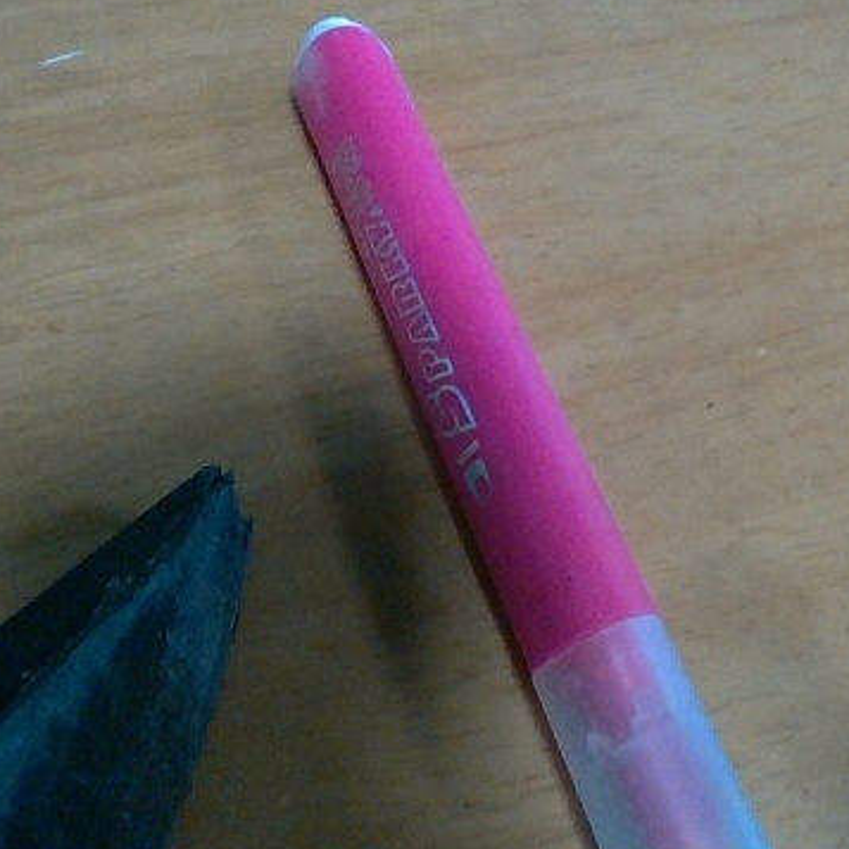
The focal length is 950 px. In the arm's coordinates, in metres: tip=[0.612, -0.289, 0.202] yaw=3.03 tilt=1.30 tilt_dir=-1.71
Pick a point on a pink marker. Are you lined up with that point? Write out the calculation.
Pink marker: at (662, 797)
Going straight down, the gripper lands at: (627, 493)
Error right in the image ≈ 0.002 m
Error up in the image ≈ -0.029 m
Image right, in the arm's axes = (cos(yaw), sin(yaw)) = (cos(3.03), sin(3.03)) = (-0.994, 0.111)
Image up, in the arm's axes = (-sin(yaw), cos(yaw)) = (-0.111, -0.994)
Move = error right × image right + error up × image up = 0.002 × (-0.994, 0.111) + (-0.029) × (-0.111, -0.994) = (0.001, 0.029) m
Target = tip + move = (0.612, -0.289) + (0.001, 0.029) = (0.613, -0.260) m
Length of the move = √(0.001² + 0.029²) = 0.029 m
Lined up (within 0.02 m)? 0.029 ≥ 0.02, so no
